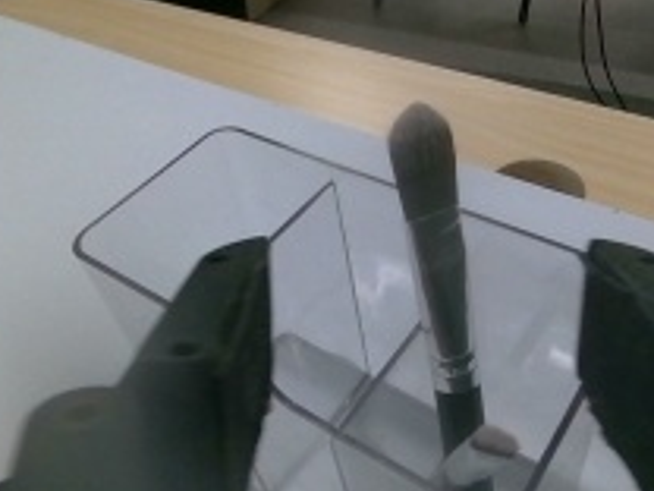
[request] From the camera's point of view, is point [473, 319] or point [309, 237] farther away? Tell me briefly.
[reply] Point [309, 237], I'd say.
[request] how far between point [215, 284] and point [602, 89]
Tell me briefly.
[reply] Roughly 1546 millimeters in a straight line.
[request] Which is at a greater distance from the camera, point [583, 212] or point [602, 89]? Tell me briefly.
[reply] The more distant is point [602, 89].
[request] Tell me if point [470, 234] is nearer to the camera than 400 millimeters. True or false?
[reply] True
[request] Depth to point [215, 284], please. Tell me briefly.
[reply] Roughly 89 millimeters.
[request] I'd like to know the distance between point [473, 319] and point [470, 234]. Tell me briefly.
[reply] Close to 21 millimeters.
